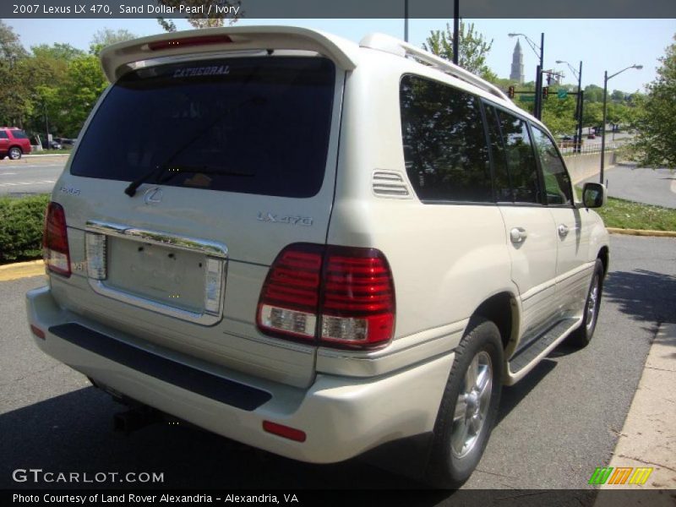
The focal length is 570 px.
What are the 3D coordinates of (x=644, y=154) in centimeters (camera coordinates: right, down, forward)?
(659, -214, 1231)

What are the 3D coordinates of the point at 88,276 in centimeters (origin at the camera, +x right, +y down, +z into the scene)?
(-119, 11, 273)

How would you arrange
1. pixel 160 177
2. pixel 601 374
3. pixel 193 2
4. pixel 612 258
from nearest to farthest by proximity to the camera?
1. pixel 160 177
2. pixel 601 374
3. pixel 612 258
4. pixel 193 2

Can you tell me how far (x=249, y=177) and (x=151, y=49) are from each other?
40.6 inches

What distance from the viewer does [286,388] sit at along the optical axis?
2176 mm

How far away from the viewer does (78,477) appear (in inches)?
112

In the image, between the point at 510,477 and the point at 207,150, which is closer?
the point at 207,150

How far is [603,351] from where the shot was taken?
5.22m

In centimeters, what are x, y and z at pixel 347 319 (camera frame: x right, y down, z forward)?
(4, 24, 206)

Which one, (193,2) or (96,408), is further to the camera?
(193,2)

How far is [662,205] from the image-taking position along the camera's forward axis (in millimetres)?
23578

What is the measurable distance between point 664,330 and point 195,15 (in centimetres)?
1097

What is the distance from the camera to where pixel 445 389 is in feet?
8.21

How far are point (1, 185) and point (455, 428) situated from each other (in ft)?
63.8

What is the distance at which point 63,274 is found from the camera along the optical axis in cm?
286

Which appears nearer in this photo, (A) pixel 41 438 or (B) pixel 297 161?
(B) pixel 297 161

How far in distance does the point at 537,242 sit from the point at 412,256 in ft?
5.03

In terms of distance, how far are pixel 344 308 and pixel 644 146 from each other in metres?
11.4

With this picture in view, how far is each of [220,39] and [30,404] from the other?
2.60m

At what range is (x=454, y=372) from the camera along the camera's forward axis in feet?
8.31

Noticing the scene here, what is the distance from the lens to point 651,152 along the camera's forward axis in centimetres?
1087

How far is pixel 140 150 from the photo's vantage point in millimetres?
2709

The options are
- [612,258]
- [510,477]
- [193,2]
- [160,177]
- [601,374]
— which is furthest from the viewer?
[193,2]
